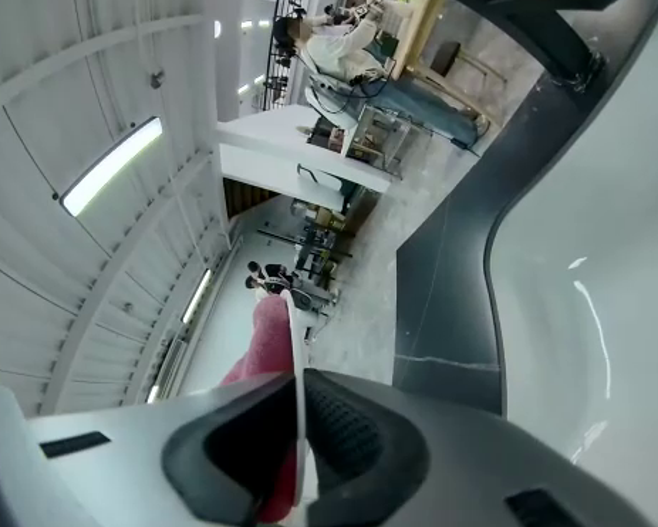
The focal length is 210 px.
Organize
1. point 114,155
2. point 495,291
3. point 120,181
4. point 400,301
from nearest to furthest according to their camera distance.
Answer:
point 495,291
point 400,301
point 114,155
point 120,181

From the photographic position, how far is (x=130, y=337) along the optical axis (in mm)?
2219

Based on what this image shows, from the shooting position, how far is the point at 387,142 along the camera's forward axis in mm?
2563

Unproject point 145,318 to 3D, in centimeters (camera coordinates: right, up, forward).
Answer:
(-283.9, -88.7, 255.7)

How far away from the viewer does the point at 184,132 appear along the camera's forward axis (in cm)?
223.7

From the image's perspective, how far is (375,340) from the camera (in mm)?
1995

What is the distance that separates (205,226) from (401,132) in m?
3.840

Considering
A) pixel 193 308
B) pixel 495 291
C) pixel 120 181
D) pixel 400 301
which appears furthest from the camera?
pixel 193 308

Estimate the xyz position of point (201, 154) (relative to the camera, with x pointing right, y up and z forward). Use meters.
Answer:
(-1.945, 1.728, 2.733)

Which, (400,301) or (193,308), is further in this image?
(193,308)

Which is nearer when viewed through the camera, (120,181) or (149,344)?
(120,181)

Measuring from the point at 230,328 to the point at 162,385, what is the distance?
176.8 centimetres

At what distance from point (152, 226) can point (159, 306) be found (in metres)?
1.662

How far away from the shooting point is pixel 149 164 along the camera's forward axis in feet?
6.053

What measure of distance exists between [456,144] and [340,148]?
197.1 cm

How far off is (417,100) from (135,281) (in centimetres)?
356.8

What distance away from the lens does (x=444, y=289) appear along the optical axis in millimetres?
284

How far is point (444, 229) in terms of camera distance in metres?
0.318

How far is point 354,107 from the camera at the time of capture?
3.861 feet

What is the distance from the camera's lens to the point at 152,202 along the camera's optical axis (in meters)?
2.121

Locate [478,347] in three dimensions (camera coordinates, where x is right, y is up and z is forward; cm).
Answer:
(16.0, -8.7, 19.9)

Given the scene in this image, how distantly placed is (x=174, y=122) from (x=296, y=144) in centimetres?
164.5

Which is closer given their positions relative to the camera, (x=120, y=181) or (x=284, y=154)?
(x=120, y=181)
